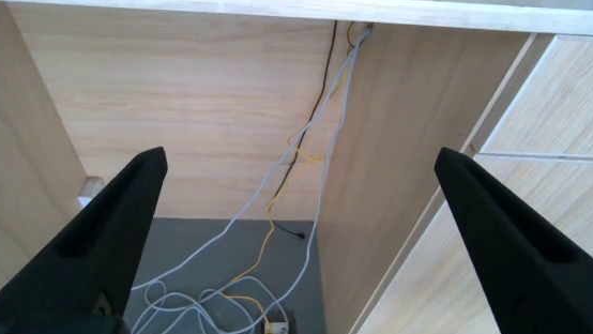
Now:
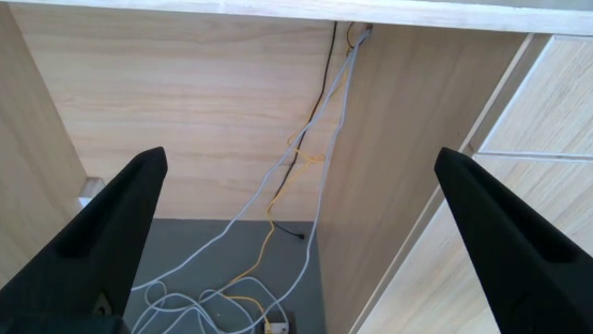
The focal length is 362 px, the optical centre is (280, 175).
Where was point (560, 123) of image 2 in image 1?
[562, 123]
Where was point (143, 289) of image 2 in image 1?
[143, 289]
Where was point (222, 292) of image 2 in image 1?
[222, 292]
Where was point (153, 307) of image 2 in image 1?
[153, 307]
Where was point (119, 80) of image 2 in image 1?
[118, 80]
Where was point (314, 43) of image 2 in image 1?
[314, 42]
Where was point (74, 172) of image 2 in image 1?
[73, 172]
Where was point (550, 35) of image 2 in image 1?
[553, 35]
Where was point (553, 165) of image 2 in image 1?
[555, 165]
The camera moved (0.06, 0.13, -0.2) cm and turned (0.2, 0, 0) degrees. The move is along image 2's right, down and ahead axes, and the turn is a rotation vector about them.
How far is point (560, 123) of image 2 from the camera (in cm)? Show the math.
Match in image 1: (562, 123)
Lens distortion: small
With the camera's turn undone = (562, 123) rotated by (-0.2, 0, 0) degrees = (562, 124)
Parallax in x = 562 - 560 = 2 px, too small to triangulate
Depth ≈ 30.8 cm
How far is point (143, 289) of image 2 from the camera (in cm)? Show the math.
Match in image 1: (143, 289)
Lens distortion: small
With the camera's turn undone = (143, 289) rotated by (-0.2, 0, 0) degrees = (143, 290)
Parallax in y = 290 - 289 = 1 px, too small to triangulate
Depth ≈ 117.1 cm
